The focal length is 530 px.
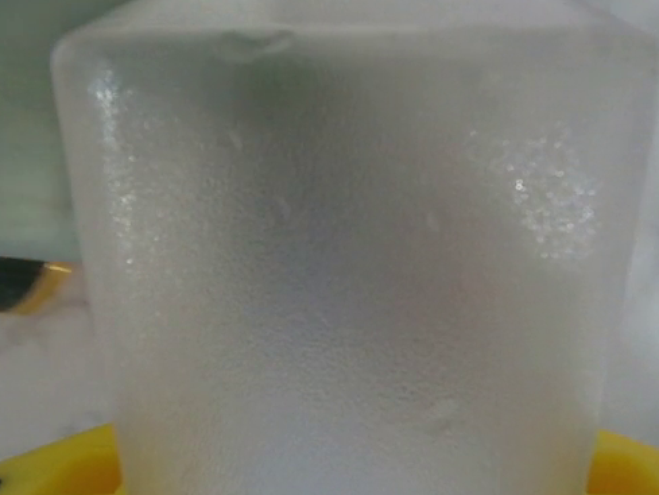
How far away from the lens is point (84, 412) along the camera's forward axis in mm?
503

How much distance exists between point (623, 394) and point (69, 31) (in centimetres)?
32.0

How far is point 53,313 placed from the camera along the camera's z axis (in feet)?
1.813

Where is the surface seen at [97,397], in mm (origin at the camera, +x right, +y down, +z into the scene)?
(-212, 136, 498)

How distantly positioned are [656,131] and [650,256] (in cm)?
7.6

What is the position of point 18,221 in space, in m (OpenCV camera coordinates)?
(-0.141, -0.012, 0.244)

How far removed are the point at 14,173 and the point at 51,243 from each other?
6.8 cm

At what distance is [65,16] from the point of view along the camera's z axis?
19.0 centimetres

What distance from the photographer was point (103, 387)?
0.497 meters

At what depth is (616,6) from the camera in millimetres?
327

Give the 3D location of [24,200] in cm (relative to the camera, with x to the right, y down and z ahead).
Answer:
(-13.2, -2.1, 23.4)

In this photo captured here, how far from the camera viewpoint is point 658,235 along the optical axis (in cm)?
29.5

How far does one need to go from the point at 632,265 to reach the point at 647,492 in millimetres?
275

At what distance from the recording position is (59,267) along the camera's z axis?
54.4 cm

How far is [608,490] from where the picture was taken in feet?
0.216

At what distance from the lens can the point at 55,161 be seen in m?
0.225
